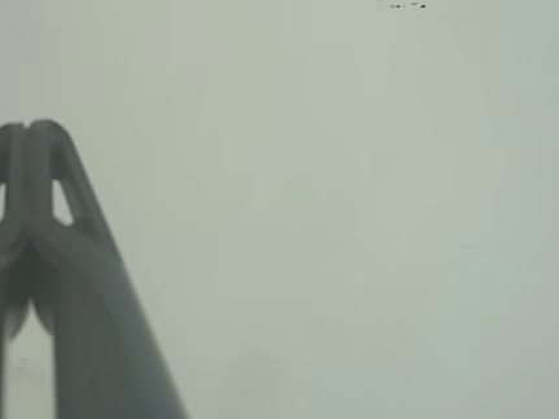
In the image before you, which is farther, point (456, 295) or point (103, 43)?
point (456, 295)

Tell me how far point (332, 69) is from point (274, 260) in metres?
0.28

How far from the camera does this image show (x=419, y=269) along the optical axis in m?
0.91

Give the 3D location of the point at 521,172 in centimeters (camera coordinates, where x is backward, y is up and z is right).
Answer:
(-84.1, 4.6, 26.0)

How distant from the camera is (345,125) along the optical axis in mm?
764

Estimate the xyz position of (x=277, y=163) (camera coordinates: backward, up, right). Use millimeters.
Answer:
(-775, 52, -3)

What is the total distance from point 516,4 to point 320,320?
480 mm

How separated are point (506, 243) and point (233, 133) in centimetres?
36.6

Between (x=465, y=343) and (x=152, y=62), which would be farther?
(x=465, y=343)

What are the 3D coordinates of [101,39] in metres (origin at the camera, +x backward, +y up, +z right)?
(-0.601, 0.164, -0.167)

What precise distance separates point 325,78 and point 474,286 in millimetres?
358

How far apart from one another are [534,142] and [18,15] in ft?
1.96

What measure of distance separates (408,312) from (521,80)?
325mm

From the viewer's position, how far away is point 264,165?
30.42 inches

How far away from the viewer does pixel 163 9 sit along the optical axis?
1.971 ft

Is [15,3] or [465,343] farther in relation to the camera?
[465,343]

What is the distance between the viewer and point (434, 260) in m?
0.90

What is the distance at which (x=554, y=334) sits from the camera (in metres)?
0.99

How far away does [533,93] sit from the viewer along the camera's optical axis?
2.636ft

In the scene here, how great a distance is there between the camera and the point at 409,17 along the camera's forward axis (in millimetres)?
692

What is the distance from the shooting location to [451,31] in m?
0.72
